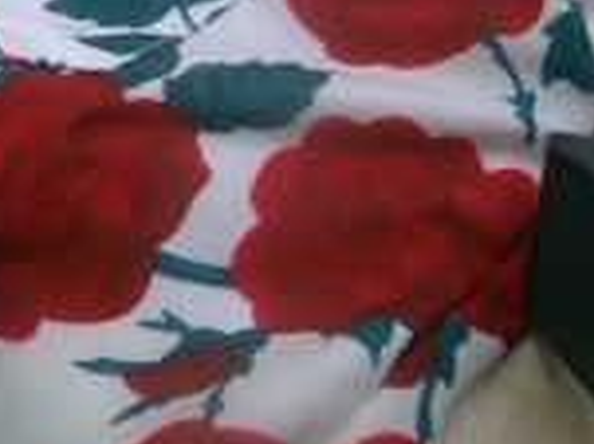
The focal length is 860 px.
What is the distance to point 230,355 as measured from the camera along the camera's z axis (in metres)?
0.100

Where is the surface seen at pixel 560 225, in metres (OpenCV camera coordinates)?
(0.025, 0.000, 0.088)

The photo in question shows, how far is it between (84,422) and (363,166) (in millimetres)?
46

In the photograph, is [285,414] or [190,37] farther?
[190,37]

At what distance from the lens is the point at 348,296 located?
4.09 inches

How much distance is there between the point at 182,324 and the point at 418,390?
0.028 metres

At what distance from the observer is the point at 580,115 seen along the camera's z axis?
0.113 metres

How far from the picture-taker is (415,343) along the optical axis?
0.098m

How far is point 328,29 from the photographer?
11.8 cm

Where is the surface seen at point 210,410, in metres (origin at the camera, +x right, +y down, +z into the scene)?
(-0.009, 0.020, 0.093)

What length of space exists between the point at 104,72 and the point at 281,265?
1.34 inches

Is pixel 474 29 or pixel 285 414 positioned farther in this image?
pixel 474 29

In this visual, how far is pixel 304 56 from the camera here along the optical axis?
0.115 meters

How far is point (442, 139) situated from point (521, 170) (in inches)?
0.40

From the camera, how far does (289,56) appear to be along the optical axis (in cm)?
11.5

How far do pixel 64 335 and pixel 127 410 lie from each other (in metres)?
0.012

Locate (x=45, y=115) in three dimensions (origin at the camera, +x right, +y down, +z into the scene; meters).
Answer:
(-0.032, -0.013, 0.105)

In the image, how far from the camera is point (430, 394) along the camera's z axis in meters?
0.097

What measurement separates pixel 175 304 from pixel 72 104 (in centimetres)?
2.8

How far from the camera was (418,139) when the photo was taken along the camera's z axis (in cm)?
11.0
